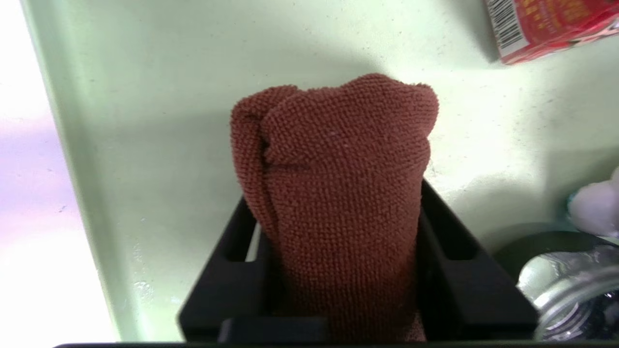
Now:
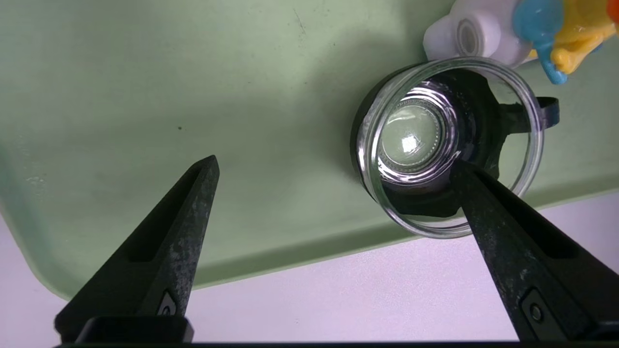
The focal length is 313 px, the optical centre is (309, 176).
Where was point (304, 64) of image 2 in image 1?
hidden
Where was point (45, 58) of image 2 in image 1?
[175, 178]
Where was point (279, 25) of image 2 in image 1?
hidden
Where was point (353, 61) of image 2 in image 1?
[481, 208]
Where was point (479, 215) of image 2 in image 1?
on the gripper
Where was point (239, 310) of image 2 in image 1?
out of view
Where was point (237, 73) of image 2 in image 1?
hidden
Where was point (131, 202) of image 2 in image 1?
hidden
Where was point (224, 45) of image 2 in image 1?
hidden
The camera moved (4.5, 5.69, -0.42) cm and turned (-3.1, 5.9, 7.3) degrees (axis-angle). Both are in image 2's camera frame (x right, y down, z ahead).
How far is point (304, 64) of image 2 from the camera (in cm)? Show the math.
In image 1: hidden, so can't triangulate
Depth by eye: about 15.9 cm
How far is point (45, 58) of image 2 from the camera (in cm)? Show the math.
In image 1: (175, 178)
Lens distortion: small
Corrected for the turn = (175, 178) rotated by (3.1, -5.9, -7.3) degrees = (135, 181)
Disparity in y = 181 - 58 = 123 px
Pixels from centre = 181 - 176 = 5 px
Depth = (focal length * move down - pixels from centre * move ahead) / disparity = (313 * 5.69 - 5 * (-0.42)) / 123 = (1780.97 - (-2.1)) / 123 = 1783.07 / 123 = 14.5 cm
